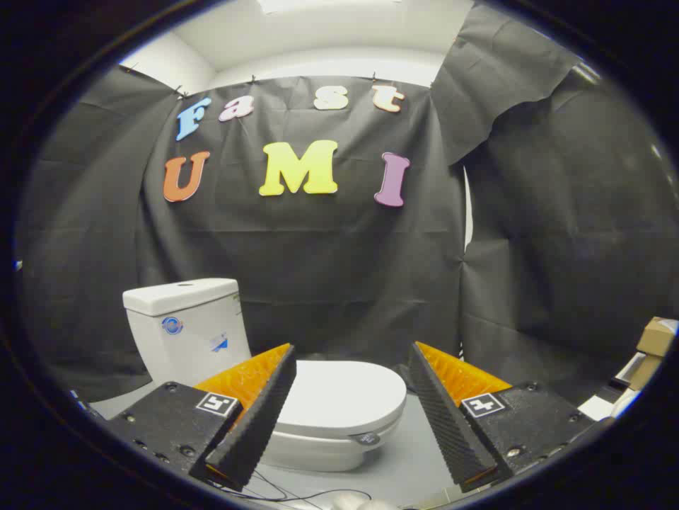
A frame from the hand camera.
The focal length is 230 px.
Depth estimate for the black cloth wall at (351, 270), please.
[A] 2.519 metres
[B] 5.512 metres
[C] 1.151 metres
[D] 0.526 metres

C

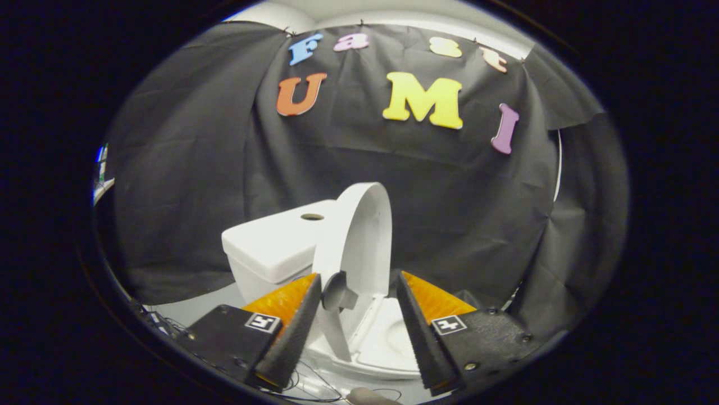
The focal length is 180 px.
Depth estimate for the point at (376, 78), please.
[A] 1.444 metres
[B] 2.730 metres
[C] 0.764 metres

C

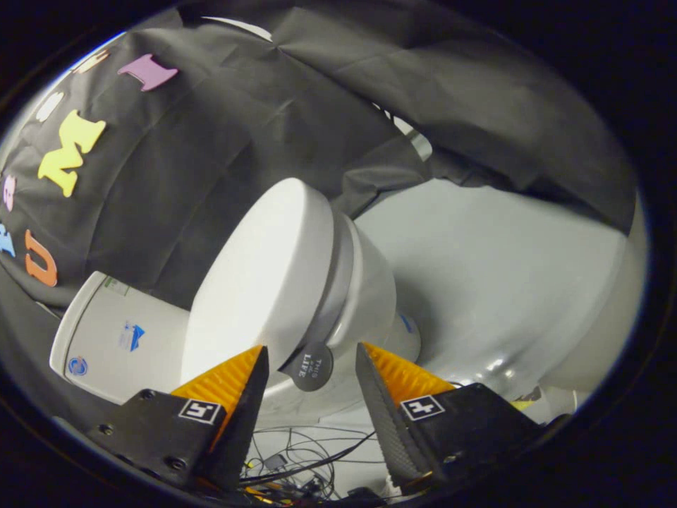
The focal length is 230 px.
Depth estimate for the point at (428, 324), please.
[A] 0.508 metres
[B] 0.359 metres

A

